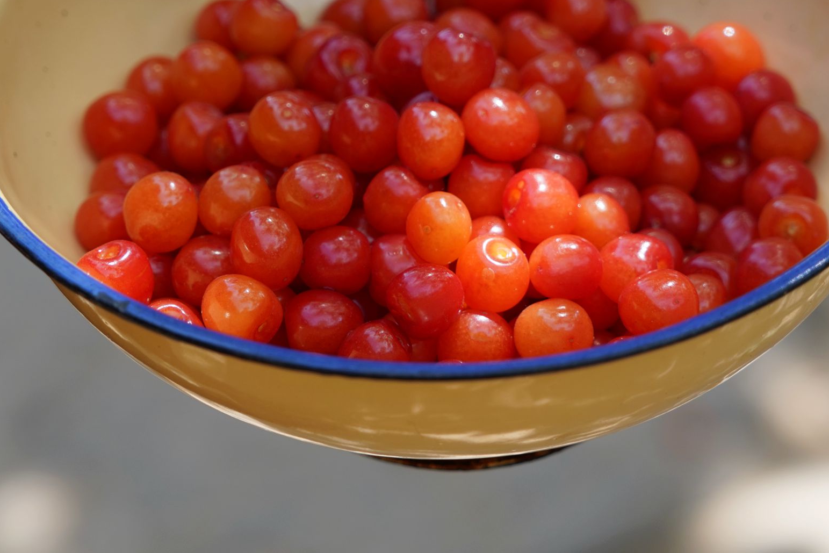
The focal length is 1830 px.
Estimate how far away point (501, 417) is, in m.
0.268
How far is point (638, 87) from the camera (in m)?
0.348
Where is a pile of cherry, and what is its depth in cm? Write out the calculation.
Location: (452, 161)
Edge pixels: (91, 181), (817, 141)
Size in pixels = sqrt((817 - 91)^2 + (181 - 141)^2) = 727 px
Physical size: about 13.1 cm
Distance from the camera = focal length * physical size / size in pixels = 1830 * 13.1 / 727 = 33.0 cm
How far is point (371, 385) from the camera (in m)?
0.261
